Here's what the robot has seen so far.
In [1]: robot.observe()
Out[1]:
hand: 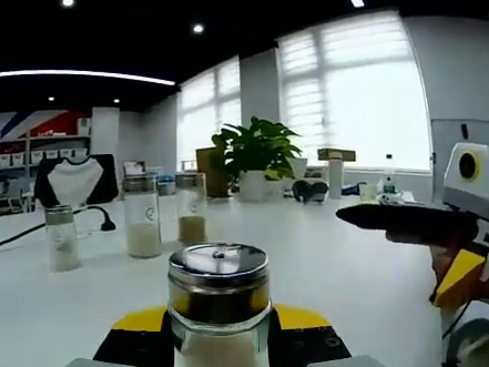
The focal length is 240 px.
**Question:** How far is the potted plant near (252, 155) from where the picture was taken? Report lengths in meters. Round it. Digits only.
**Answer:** 1.0

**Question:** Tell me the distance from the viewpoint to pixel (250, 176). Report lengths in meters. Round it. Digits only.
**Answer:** 0.9

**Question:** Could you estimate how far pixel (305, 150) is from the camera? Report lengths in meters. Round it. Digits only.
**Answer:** 2.6

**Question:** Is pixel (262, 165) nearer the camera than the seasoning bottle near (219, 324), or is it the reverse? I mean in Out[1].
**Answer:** seasoning bottle near (219, 324)

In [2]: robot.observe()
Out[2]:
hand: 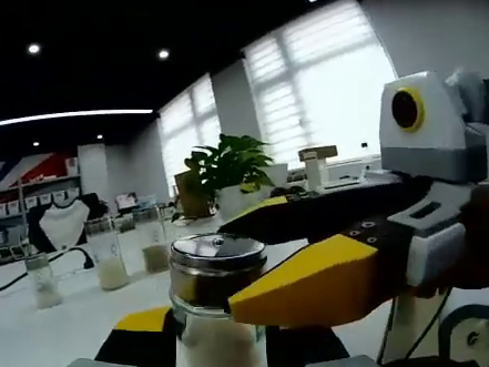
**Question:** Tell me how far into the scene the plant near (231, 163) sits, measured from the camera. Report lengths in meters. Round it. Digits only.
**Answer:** 1.0

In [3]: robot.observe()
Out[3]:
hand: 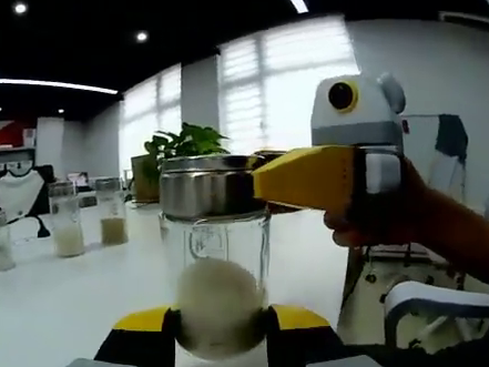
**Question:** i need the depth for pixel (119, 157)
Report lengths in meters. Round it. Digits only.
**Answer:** 3.9

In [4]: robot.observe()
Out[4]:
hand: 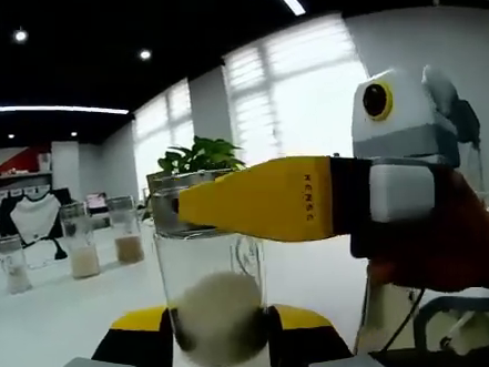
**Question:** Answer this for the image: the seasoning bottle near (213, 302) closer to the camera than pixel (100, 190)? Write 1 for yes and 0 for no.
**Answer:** 1

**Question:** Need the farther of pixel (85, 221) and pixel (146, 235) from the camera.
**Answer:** pixel (146, 235)

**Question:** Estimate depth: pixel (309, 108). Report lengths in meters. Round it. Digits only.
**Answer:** 2.3

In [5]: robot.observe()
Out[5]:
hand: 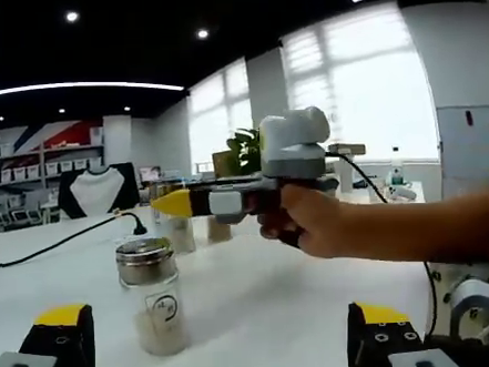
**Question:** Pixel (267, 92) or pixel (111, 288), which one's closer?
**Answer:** pixel (111, 288)

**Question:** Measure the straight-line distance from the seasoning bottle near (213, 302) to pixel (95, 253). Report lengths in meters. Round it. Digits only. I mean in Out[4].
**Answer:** 0.3

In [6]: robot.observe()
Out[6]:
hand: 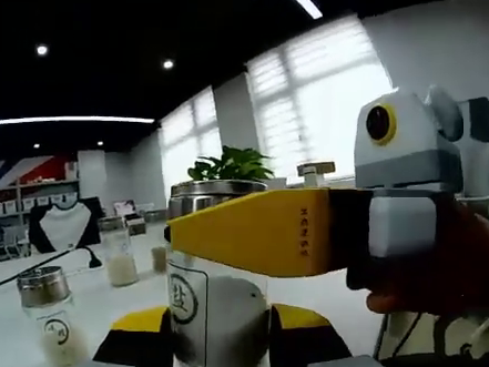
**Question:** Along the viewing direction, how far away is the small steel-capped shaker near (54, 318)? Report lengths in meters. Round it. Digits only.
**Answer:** 0.1

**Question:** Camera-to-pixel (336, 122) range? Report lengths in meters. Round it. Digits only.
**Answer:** 2.3

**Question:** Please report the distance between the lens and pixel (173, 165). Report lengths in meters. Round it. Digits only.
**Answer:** 4.1

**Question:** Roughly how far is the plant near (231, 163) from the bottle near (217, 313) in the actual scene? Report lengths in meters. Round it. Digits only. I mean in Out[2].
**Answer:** 0.9

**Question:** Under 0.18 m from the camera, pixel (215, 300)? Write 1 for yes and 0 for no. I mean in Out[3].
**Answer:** 1

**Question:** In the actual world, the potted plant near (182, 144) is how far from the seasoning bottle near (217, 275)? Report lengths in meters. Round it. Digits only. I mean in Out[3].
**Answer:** 0.9

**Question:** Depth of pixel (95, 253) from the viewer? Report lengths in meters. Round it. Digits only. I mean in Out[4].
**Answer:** 0.3

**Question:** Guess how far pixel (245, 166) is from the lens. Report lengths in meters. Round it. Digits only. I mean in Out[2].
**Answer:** 1.0

